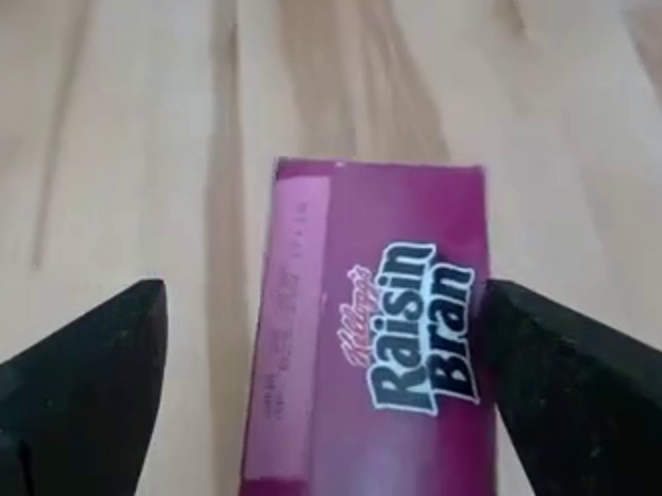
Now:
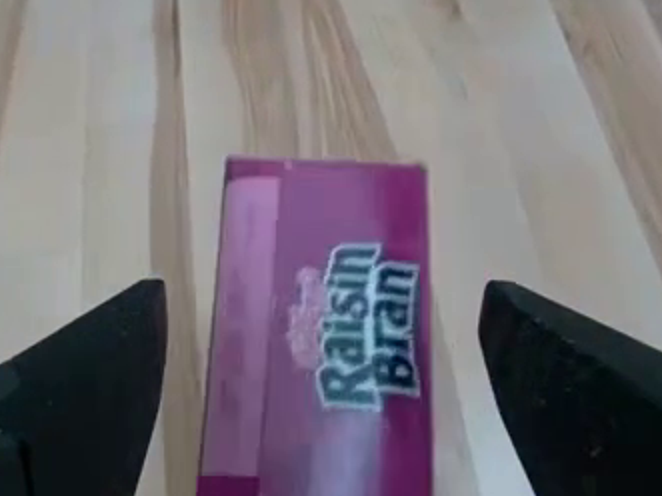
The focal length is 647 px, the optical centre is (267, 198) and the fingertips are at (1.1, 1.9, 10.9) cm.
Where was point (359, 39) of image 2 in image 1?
[418, 55]
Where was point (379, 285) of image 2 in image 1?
[433, 285]
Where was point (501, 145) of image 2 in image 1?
[568, 161]
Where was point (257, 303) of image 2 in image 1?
[305, 299]
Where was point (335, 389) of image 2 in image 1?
[387, 390]
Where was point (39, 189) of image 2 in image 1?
[96, 199]
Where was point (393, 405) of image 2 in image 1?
[449, 409]
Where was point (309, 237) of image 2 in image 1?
[360, 235]
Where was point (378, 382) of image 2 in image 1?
[434, 385]
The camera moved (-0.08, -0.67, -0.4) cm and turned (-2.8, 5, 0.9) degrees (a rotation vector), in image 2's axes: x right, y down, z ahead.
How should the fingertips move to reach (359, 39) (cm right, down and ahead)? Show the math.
In image 1: (418, 55)
Lens distortion: small
With the camera's turn undone = (418, 55) rotated by (2.8, -5, -0.9) degrees = (358, 22)
Disparity in y = 22 − 39 = -17 px
Pixels from centre = 22 − 198 = -176 px
Depth = (focal length × move down − pixels from centre × move ahead) ÷ disparity = (647 × (-0.67) − (-176) × (-0.4)) ÷ (-17) = (-433.49 − 70.4) ÷ (-17) = -503.89 ÷ (-17) = 29.6 cm
Right of the camera = (x − centre x) × depth ÷ focal length = (359 − 267) × 29.6 ÷ 647 = 4.2 cm
Down from the camera = (y − centre y) × depth ÷ focal length = (39 − 198) × 29.6 ÷ 647 = -7.3 cm
From the fingertips = (right, down, depth) − fingertips = (4.2, -7.3, 29.6) − (1.1, 1.9, 10.9) = (3.1, -9.2, 18.7) cm
Is that point where the fingertips would close? no
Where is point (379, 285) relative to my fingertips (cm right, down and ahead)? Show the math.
In image 1: (433, 285)
Lens distortion: small
With the camera's turn undone = (433, 285) rotated by (2.8, -5, -0.9) degrees = (374, 250)
Disparity in y = 250 − 285 = -35 px
Pixels from centre = 250 − 198 = 52 px
Depth = (focal length × move down − pixels from centre × move ahead) ÷ disparity = (647 × (-0.67) − 52 × (-0.4)) ÷ (-35) = (-433.49 − (-20.8)) ÷ (-35) = -412.69 ÷ (-35) = 11.8 cm
Right of the camera = (x − centre x) × depth ÷ focal length = (379 − 267) × 11.8 ÷ 647 = 2.0 cm
Down from the camera = (y − centre y) × depth ÷ focal length = (285 − 198) × 11.8 ÷ 647 = 1.6 cm
From the fingertips = (right, down, depth) − fingertips = (2.0, 1.6, 11.8) − (1.1, 1.9, 10.9) = (0.9, -0.3, 0.9) cm
Is that point where the fingertips would close? maybe
